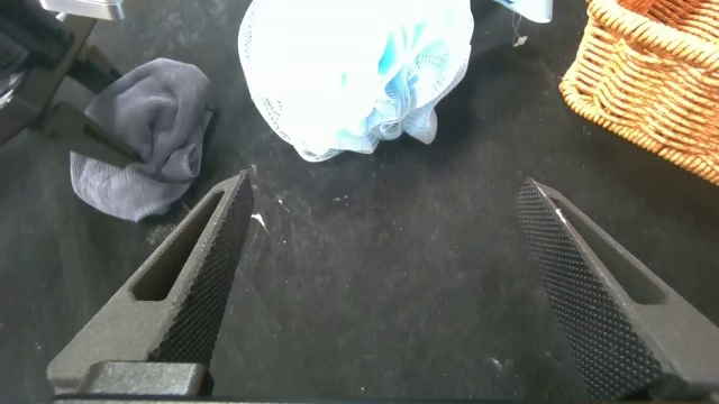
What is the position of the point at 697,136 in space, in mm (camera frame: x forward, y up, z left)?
(173, 33, -163)

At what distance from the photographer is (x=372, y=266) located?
0.213 m

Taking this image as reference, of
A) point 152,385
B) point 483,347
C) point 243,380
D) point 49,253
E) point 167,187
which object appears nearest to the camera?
point 152,385

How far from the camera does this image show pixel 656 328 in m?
0.076

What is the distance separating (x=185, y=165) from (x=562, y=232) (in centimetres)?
25.1

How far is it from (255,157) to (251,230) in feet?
0.194

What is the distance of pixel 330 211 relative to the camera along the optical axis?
0.775 feet

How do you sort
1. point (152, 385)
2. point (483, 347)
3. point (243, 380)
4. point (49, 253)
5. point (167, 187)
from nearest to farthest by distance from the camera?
point (152, 385), point (483, 347), point (243, 380), point (167, 187), point (49, 253)

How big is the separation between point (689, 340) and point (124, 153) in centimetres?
30.2

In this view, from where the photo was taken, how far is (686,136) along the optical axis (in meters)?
0.177

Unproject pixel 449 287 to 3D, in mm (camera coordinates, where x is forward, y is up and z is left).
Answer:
(195, -44, -50)

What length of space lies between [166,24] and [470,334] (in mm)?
426

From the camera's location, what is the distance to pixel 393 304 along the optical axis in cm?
20.0

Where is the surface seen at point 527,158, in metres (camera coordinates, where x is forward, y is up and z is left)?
(0.213, 0.028, -0.100)

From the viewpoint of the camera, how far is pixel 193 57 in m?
0.351

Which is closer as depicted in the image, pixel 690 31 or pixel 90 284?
pixel 690 31

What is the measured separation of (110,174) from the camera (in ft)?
0.835

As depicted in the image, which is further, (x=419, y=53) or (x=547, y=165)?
(x=547, y=165)

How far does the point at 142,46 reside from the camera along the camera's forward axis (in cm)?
38.7

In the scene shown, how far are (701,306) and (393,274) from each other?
139 mm

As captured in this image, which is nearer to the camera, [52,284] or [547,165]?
[547,165]

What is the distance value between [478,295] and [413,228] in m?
0.051

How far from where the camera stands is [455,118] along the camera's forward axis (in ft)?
0.783
